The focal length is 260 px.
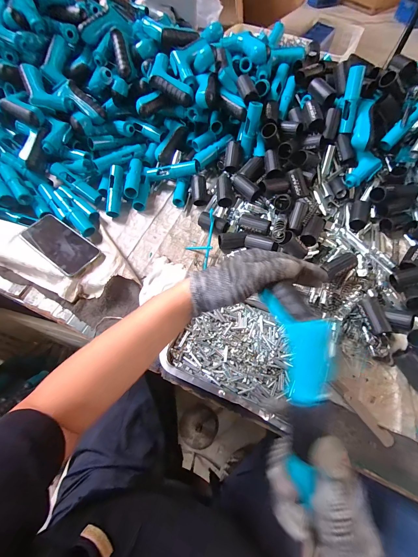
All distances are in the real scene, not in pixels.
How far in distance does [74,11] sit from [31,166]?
40.9 cm

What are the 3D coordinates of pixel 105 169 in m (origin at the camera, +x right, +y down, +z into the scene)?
(-0.247, -0.260, 0.618)

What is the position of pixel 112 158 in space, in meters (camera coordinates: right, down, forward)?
(-0.230, -0.286, 0.618)

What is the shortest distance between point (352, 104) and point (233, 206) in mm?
336

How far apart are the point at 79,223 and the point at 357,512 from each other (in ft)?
2.01

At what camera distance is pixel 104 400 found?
11.90 inches

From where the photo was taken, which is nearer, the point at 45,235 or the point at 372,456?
the point at 372,456

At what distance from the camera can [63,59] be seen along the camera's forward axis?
63.5cm

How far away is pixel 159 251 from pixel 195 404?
608 mm

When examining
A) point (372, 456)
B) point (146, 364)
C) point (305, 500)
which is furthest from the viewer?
point (372, 456)

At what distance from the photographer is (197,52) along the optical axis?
0.60 meters

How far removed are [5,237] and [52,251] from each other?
4.14 inches

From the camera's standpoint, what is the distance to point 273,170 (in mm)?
567

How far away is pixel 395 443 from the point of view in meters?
0.39

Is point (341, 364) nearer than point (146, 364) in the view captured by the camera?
No

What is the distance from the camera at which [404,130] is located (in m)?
0.58

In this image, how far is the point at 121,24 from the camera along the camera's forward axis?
63.5cm

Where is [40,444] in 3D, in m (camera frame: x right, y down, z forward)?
(-0.160, 0.157, 0.246)

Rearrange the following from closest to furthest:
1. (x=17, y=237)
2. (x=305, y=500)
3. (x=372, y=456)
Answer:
(x=305, y=500), (x=372, y=456), (x=17, y=237)

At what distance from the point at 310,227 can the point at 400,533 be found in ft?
2.30

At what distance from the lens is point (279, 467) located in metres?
0.26

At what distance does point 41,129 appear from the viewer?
596 millimetres

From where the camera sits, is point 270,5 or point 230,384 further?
point 270,5
